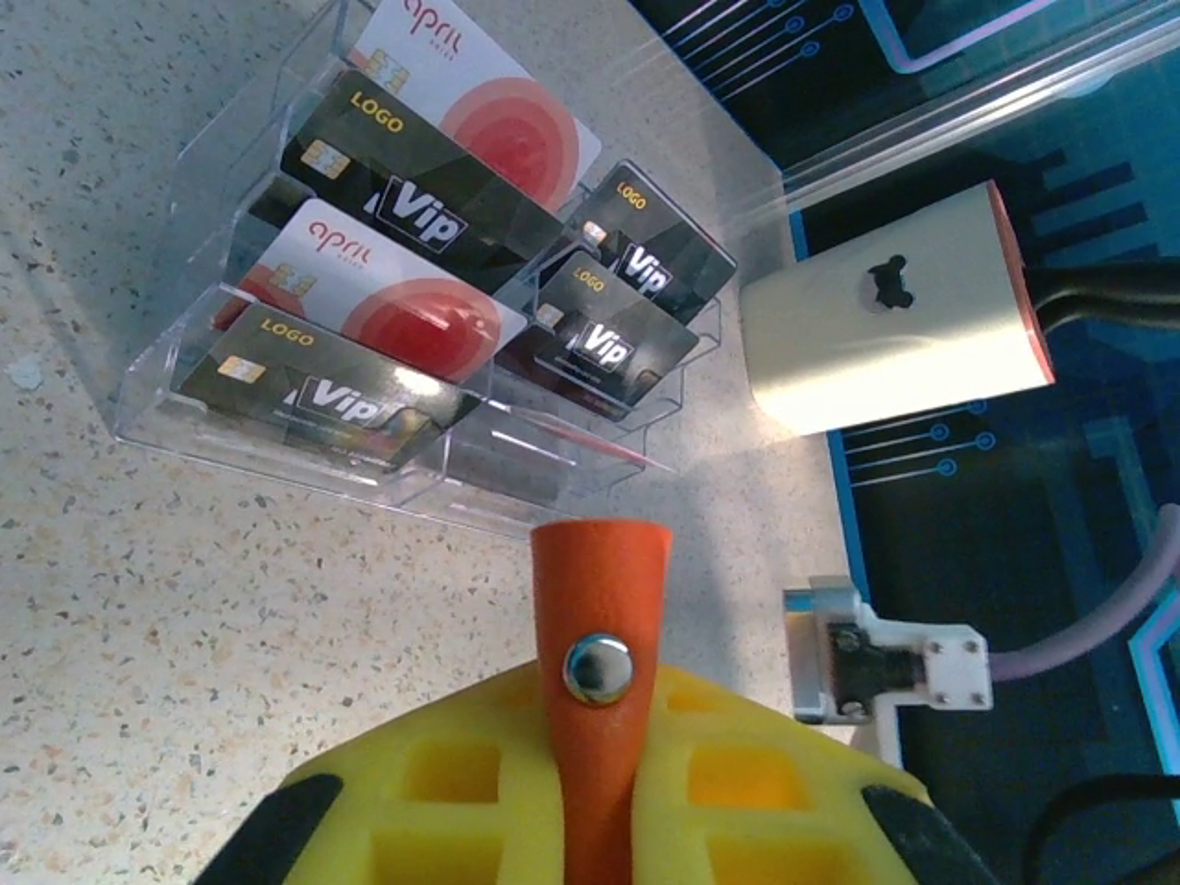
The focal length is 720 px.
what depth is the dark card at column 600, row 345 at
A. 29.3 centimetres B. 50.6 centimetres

A

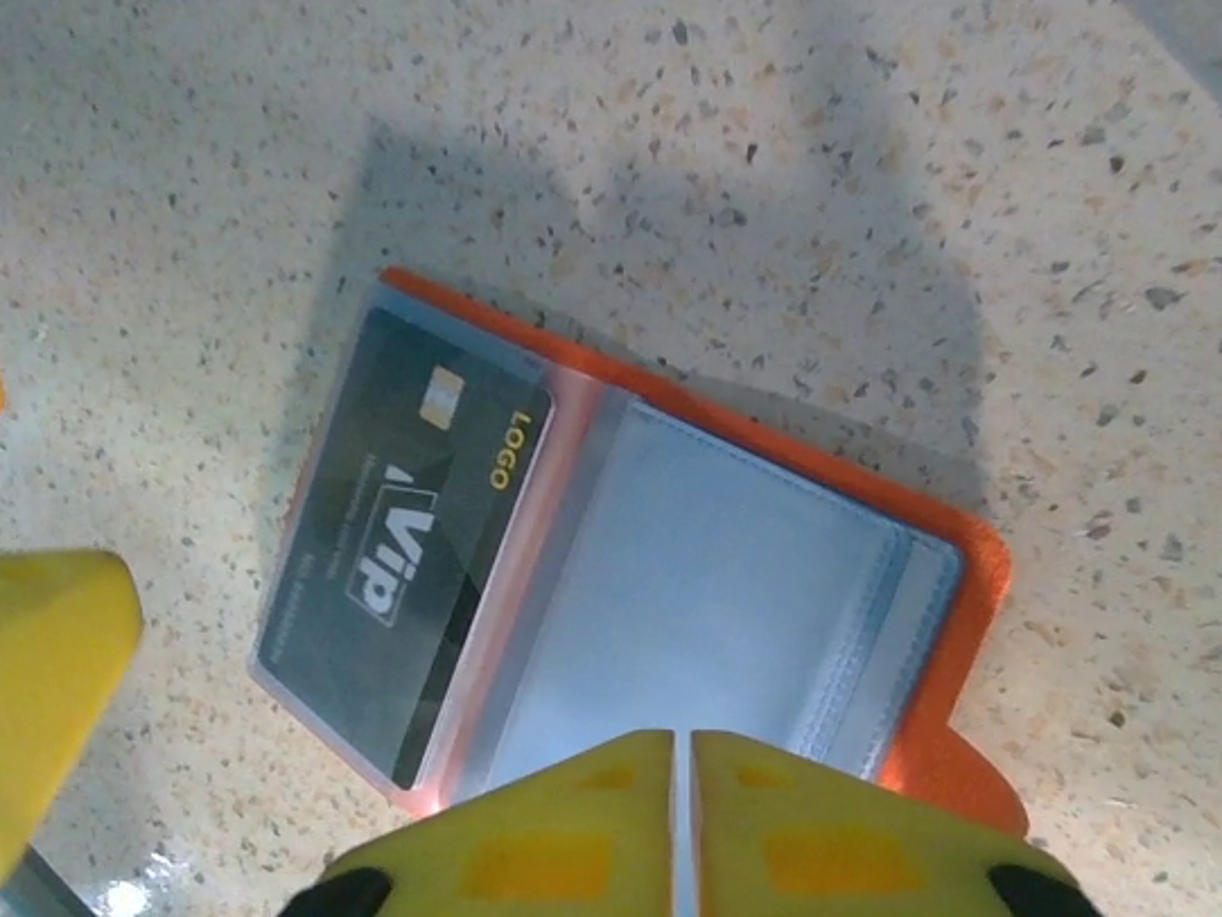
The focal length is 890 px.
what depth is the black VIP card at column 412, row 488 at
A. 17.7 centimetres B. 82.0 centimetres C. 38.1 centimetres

A

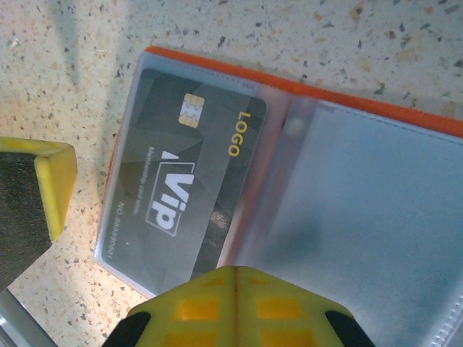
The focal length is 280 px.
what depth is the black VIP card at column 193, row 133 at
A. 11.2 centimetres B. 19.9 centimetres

A

